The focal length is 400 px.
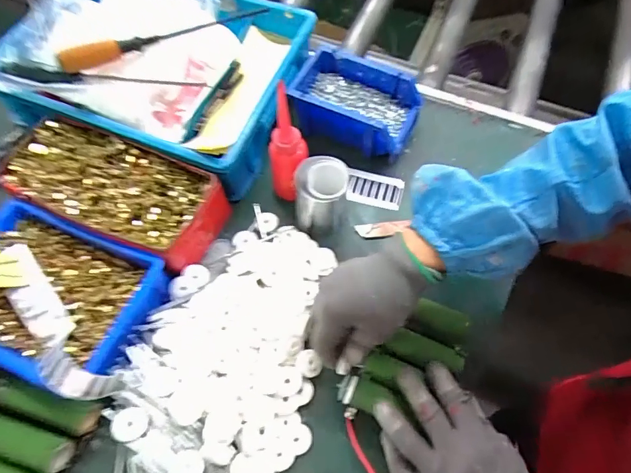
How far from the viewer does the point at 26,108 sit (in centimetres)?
53.4

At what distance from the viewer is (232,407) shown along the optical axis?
1.272ft

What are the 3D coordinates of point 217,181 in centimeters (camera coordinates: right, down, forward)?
(-11.1, -6.3, 46.3)

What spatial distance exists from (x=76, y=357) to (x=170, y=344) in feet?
0.282

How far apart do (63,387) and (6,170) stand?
0.878ft

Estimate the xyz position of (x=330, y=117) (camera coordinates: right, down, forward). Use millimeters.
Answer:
(20, -153, 518)

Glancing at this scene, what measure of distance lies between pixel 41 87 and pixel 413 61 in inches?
31.57

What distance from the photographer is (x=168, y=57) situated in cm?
52.4

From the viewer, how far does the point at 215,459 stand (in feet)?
1.221

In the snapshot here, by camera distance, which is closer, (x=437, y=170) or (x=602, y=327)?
(x=437, y=170)

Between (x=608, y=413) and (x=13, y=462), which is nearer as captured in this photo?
(x=13, y=462)

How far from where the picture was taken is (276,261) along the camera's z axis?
47.2cm

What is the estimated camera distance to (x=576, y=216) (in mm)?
309

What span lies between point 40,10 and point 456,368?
2.217ft

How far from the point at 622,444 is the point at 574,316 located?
3.177 ft

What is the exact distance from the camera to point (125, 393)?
38.1 cm

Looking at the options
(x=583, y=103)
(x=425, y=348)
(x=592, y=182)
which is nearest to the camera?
(x=592, y=182)

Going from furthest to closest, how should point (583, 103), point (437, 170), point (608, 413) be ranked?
point (583, 103) → point (608, 413) → point (437, 170)

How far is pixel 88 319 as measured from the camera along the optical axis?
0.414 meters

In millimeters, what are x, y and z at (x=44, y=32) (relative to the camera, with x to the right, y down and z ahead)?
(-356, -269, 546)

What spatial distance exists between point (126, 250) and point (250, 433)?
0.223m

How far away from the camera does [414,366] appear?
1.294 ft

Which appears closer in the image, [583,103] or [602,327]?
[602,327]
